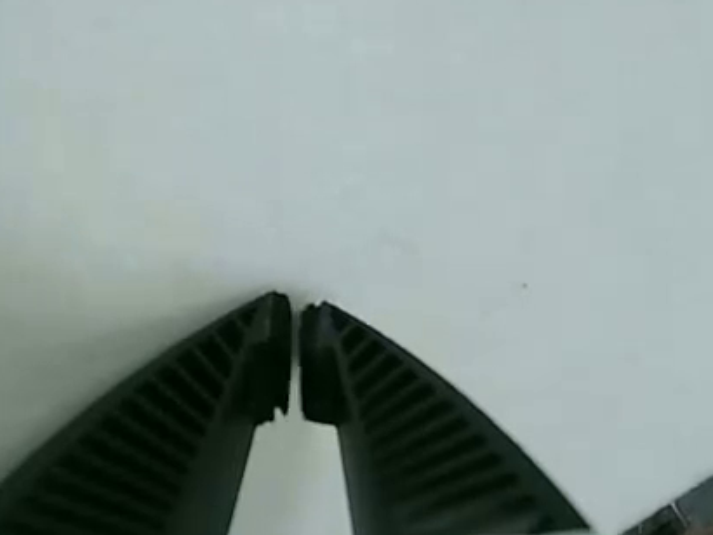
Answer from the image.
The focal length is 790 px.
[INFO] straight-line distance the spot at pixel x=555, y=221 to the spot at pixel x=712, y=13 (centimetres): 5
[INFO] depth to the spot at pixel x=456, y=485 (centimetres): 9
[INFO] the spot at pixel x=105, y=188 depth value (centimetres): 11
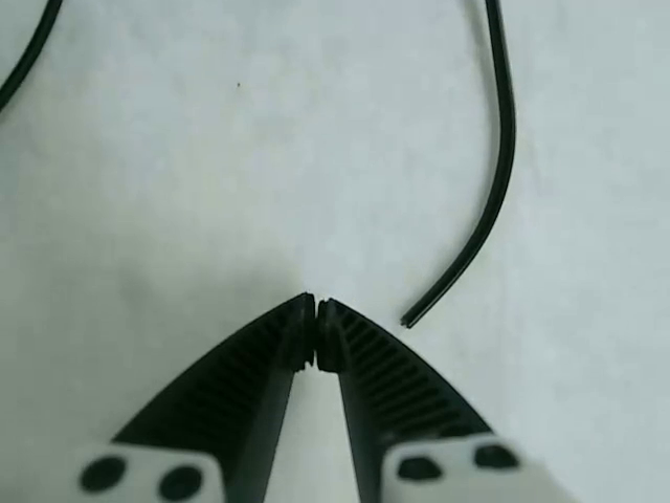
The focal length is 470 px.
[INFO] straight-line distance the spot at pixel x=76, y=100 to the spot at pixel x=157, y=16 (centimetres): 4
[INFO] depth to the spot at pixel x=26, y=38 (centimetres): 15
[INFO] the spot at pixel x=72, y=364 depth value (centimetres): 14
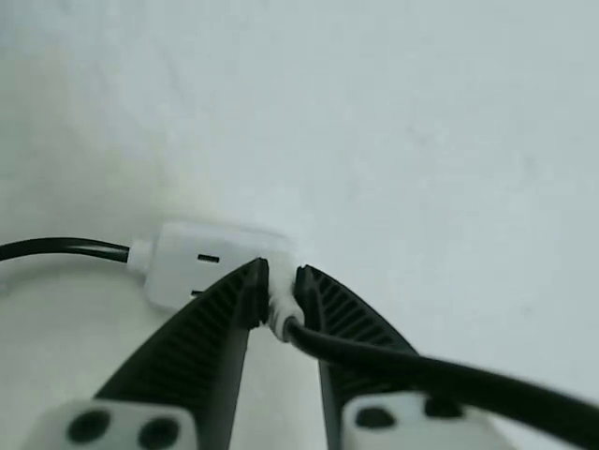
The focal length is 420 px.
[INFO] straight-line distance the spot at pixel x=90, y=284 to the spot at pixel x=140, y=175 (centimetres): 5
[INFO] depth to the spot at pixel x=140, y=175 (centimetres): 15
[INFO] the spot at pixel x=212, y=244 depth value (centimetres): 15
